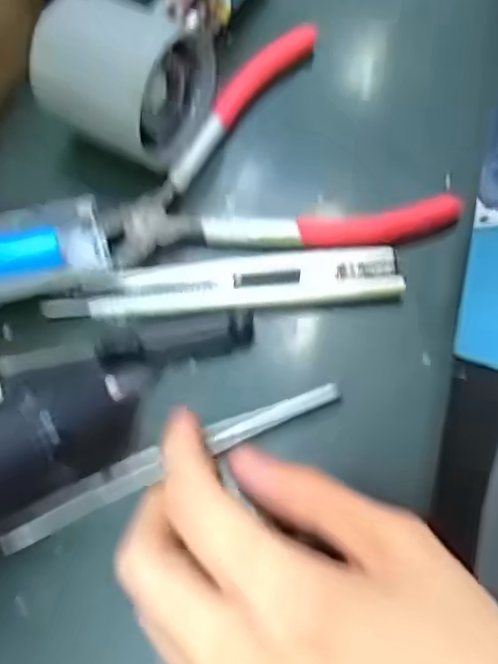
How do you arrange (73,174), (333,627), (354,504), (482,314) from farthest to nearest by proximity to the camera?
(482,314), (73,174), (354,504), (333,627)

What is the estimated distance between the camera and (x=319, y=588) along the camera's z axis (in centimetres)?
16.1

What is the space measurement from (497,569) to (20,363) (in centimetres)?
27.6

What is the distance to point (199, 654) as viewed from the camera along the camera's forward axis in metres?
0.166

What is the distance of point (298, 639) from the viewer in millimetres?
155

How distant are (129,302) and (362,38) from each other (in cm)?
76.3

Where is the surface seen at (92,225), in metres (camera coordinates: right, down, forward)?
(-0.064, -0.044, 0.260)

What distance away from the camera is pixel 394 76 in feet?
3.060

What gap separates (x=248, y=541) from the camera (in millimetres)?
167

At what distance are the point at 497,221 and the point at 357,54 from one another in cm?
38.1

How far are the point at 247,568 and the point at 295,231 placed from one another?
141mm

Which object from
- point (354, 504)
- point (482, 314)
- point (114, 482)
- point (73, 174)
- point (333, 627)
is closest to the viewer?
point (333, 627)

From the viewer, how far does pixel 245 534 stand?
0.553ft

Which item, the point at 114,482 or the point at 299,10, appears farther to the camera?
the point at 299,10

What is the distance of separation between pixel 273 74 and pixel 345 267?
0.111m

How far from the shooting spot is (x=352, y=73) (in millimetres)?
934

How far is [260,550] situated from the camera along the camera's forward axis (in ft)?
0.544

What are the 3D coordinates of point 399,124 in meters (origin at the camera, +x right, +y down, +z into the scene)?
(0.244, -0.337, 1.019)

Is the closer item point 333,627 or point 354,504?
point 333,627

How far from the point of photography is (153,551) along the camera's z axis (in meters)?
0.182

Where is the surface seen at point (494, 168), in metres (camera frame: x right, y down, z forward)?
(0.396, -0.265, 1.011)

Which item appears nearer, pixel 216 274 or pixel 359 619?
pixel 359 619

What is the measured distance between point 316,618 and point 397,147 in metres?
1.012
